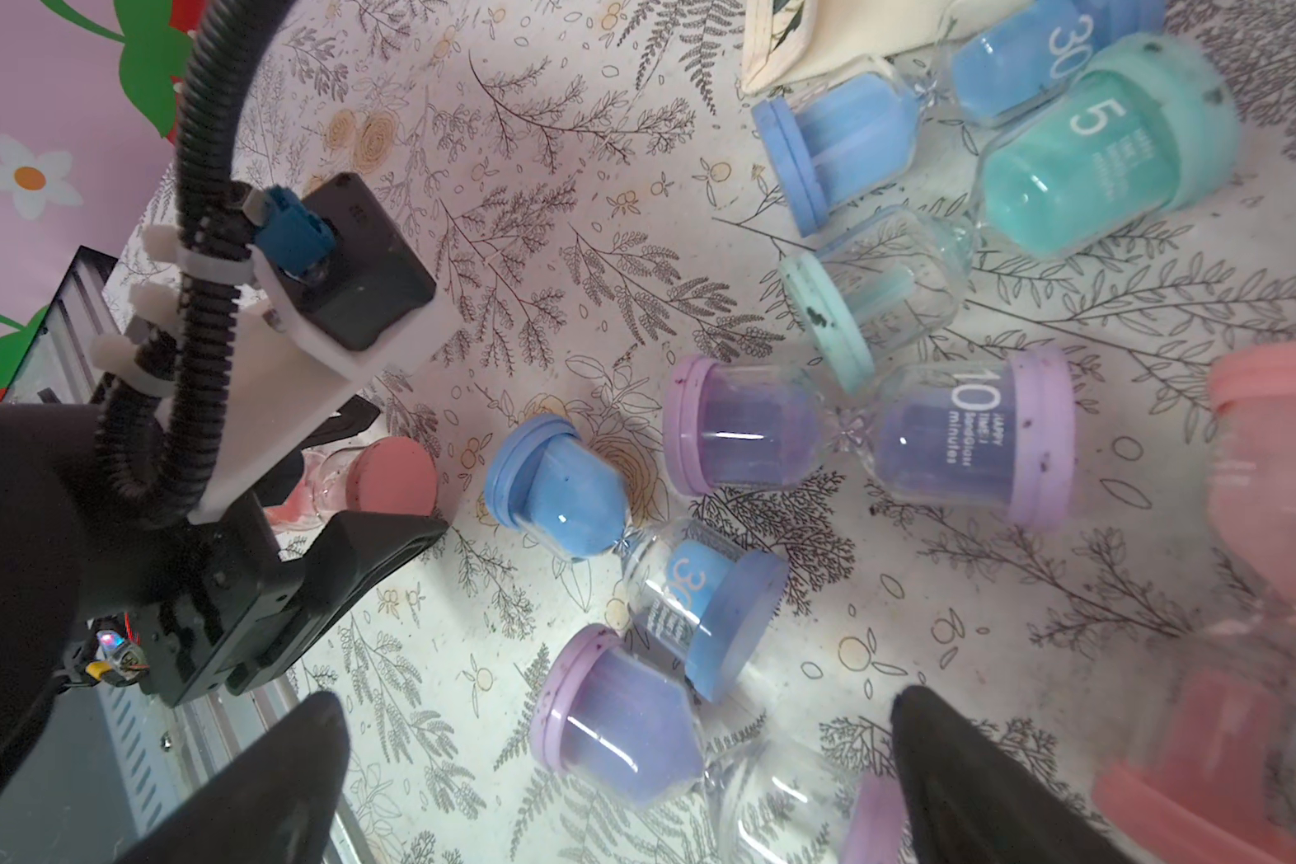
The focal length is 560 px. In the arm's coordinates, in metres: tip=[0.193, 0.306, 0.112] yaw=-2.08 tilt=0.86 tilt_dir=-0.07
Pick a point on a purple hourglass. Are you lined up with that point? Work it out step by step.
Purple hourglass: pixel (622, 749)
Spot straight below the gripper: (731, 672)
Gap right in the picture ≈ -0.034 m
Gap up in the picture ≈ -0.021 m
Picture right, in the arm's axes = (cos(yaw), sin(yaw)) = (cos(-2.08), sin(-2.08)) = (-0.487, -0.873)
Picture up, in the arm's axes = (-sin(yaw), cos(yaw)) = (0.873, -0.487)
Move = gap right · picture right + gap up · picture up = -0.034 · (-0.487, -0.873) + (-0.021) · (0.873, -0.487) = (-0.002, 0.040) m
New position = tip + move = (0.193, 0.306) + (-0.002, 0.040) = (0.191, 0.346) m
Length of the move = √((-0.002)² + 0.040²) = 0.040 m
Lined up (within 0.02 m)? 0.040 ≥ 0.02, so no
